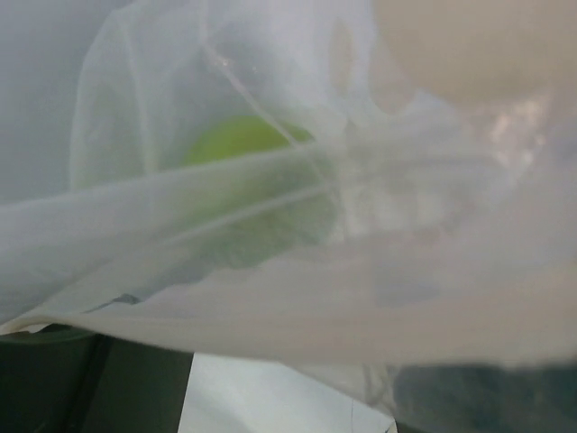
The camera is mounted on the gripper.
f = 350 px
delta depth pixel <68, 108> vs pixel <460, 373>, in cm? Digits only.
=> 8.9
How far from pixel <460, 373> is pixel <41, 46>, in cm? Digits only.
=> 19.8
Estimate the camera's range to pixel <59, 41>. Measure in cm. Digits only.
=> 15.7
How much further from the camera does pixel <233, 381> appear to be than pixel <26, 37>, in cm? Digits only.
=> 7.4
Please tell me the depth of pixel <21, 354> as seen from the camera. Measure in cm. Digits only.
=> 4.8
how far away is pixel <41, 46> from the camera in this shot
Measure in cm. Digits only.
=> 15.4
